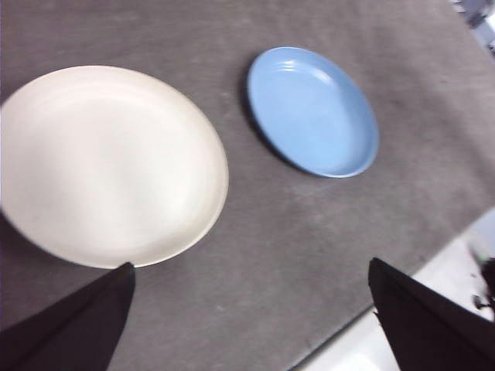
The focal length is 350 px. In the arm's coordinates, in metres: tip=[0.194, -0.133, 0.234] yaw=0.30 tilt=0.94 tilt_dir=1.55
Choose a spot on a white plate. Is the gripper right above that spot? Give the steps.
White plate: pixel (116, 173)
Where the gripper would land: (152, 339)
Gap right in the picture ≈ -0.056 m
Gap up in the picture ≈ 0.141 m
Picture right, in the arm's axes = (cos(yaw), sin(yaw)) = (cos(0.30), sin(0.30)) = (0.955, 0.296)
Picture up, in the arm's axes = (-sin(yaw), cos(yaw)) = (-0.296, 0.955)
Move = gap right * picture right + gap up * picture up = -0.056 * (0.955, 0.296) + 0.141 * (-0.296, 0.955) = (-0.095, 0.118) m
Goal = tip + move = (0.194, -0.133) + (-0.095, 0.118) = (0.099, -0.015) m
Length of the move = sqrt((-0.095)^2 + 0.118^2) = 0.151 m
Lined up (within 0.02 m)? 0.151 >= 0.02, so no
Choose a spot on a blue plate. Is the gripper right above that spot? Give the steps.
Blue plate: pixel (312, 111)
Where the gripper would land: (152, 339)
Gap right in the picture ≈ 0.178 m
Gap up in the picture ≈ 0.302 m
Picture right, in the arm's axes = (cos(yaw), sin(yaw)) = (cos(0.30), sin(0.30)) = (0.955, 0.296)
Picture up, in the arm's axes = (-sin(yaw), cos(yaw)) = (-0.296, 0.955)
Move = gap right * picture right + gap up * picture up = 0.178 * (0.955, 0.296) + 0.302 * (-0.296, 0.955) = (0.081, 0.341) m
Goal = tip + move = (0.194, -0.133) + (0.081, 0.341) = (0.275, 0.208) m
Length of the move = sqrt(0.081^2 + 0.341^2) = 0.350 m
Lined up (within 0.02 m)? 0.350 >= 0.02, so no
